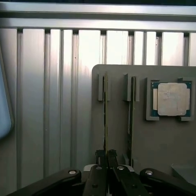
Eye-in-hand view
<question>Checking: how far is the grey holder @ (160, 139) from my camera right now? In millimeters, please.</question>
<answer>Approximately 227 millimeters.</answer>
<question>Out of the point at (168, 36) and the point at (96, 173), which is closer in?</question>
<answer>The point at (96, 173) is in front.</answer>
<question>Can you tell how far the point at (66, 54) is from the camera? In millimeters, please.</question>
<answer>Roughly 230 millimeters from the viewpoint.</answer>
